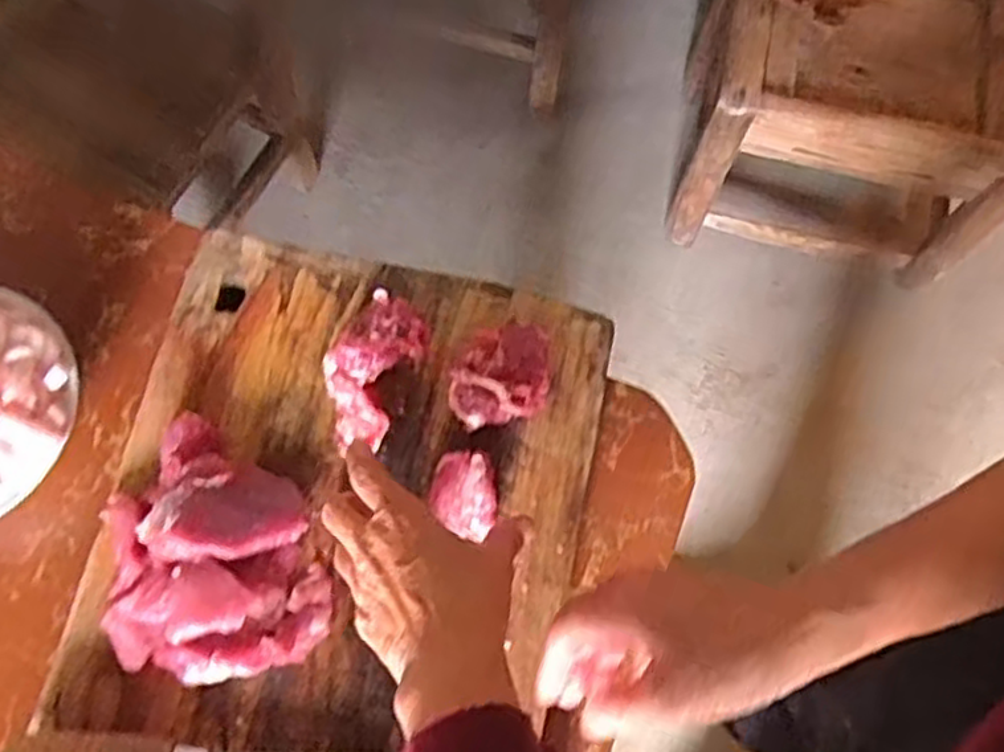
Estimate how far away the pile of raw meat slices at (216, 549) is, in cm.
49.2
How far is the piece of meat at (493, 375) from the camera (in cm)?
53.4
